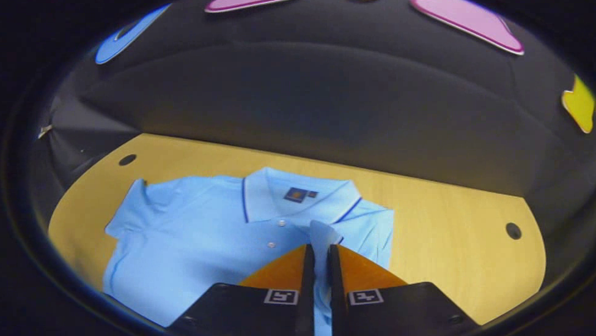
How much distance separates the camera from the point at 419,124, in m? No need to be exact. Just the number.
0.21
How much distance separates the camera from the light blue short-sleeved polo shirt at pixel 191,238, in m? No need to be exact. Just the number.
0.20
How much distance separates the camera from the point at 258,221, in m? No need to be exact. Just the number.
0.24
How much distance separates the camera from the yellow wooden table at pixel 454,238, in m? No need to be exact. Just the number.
0.20
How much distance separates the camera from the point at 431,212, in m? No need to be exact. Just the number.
0.25
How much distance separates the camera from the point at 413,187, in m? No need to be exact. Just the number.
0.30
